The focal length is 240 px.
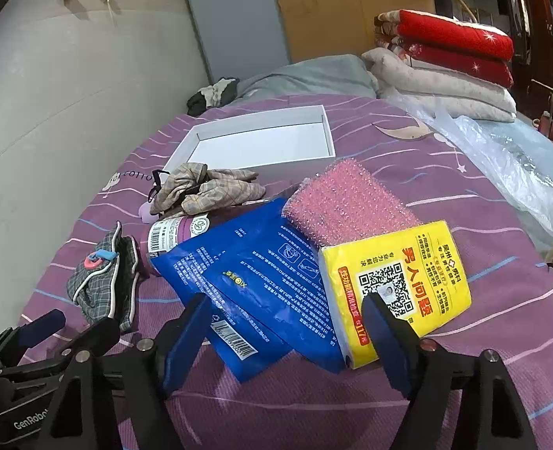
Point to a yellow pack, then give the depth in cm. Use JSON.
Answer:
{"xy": [399, 278], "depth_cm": 12.0}

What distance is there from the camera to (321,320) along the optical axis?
129 mm

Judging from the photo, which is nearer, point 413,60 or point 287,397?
point 287,397

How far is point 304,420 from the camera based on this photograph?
9.1 centimetres

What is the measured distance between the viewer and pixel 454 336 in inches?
4.25

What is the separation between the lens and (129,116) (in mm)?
579

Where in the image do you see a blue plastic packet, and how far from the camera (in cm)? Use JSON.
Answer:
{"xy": [265, 282], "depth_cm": 13.9}

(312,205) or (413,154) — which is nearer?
(312,205)

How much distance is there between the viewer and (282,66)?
98.9cm

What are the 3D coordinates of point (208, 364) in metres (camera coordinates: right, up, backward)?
(-0.041, -0.081, -0.120)

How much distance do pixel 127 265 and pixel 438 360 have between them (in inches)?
9.10

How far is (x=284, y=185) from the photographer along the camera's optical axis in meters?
0.28

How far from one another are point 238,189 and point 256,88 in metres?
0.70

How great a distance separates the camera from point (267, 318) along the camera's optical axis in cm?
12.7

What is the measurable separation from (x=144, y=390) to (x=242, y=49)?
4.209 ft

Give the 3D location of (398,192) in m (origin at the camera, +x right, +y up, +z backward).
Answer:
(0.119, 0.033, -0.214)

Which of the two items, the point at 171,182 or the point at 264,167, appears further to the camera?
the point at 264,167

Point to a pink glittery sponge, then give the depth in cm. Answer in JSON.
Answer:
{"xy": [348, 207], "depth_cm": 15.9}

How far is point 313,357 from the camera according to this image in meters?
0.12

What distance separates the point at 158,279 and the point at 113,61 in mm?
712
